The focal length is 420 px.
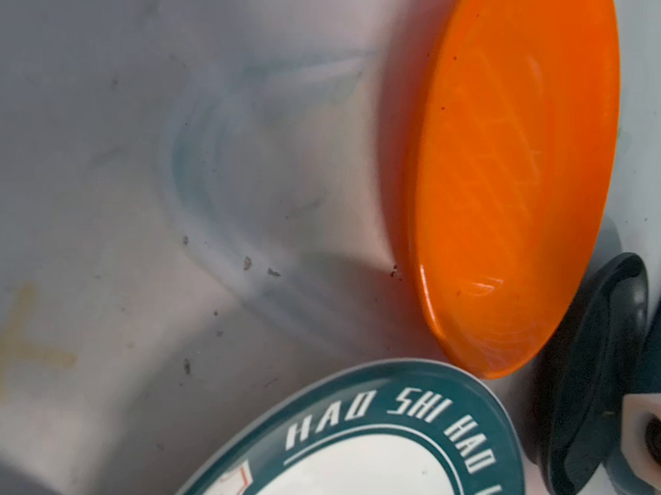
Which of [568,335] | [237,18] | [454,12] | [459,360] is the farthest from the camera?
[568,335]

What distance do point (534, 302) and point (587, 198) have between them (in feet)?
0.19

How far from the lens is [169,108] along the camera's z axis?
0.09m

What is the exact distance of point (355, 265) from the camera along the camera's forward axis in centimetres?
13.6

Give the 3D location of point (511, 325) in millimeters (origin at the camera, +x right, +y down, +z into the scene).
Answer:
(81, 35, 198)

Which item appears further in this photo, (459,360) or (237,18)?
(459,360)

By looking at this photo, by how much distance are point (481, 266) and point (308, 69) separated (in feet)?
0.36

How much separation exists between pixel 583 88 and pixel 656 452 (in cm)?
14.3

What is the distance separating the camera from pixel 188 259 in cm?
9.8

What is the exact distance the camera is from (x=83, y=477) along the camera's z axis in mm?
85

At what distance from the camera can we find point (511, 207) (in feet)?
0.64

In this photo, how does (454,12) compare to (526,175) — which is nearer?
(454,12)

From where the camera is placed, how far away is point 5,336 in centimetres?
7.3

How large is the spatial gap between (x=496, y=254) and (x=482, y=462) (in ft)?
0.27

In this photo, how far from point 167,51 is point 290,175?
4.1 cm

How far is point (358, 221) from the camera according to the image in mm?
135

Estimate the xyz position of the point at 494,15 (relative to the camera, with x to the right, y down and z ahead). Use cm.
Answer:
(5.5, -7.4, 16.0)

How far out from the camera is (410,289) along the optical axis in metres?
0.16

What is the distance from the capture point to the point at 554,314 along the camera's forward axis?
8.50 inches

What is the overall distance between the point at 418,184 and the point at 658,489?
0.12 m

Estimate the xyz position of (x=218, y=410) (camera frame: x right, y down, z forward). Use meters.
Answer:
(-0.031, 0.042, 0.108)

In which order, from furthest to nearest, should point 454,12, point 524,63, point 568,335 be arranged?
1. point 568,335
2. point 524,63
3. point 454,12

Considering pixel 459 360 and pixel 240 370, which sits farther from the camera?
pixel 459 360
